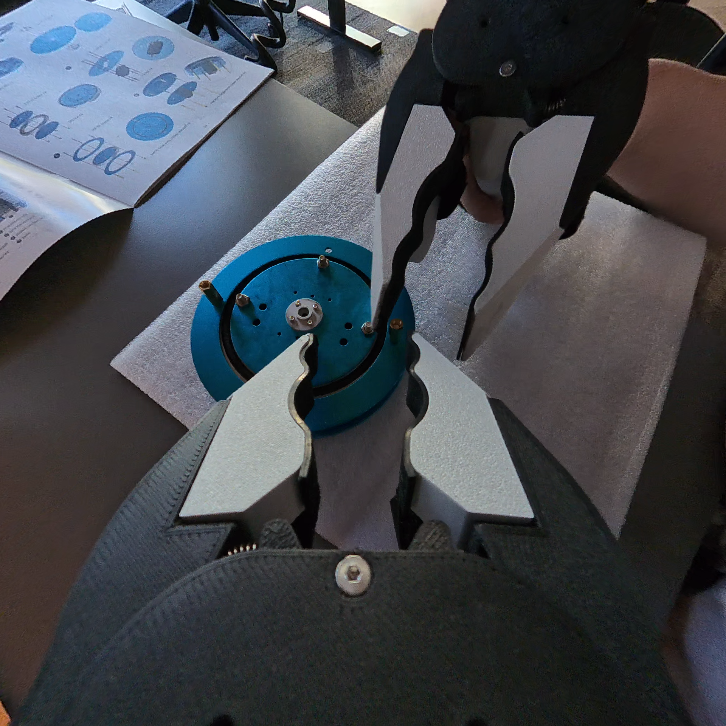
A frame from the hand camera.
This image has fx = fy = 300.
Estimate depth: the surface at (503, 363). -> around 180 millimetres
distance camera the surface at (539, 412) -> around 169 millimetres
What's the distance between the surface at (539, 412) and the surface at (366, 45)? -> around 2183 millimetres
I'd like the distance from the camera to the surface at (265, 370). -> around 107 millimetres
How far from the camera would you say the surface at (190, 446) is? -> around 78 millimetres
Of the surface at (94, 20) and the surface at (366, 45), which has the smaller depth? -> the surface at (94, 20)
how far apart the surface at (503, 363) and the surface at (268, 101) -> around 325 millimetres
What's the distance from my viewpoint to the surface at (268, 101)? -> around 292 millimetres
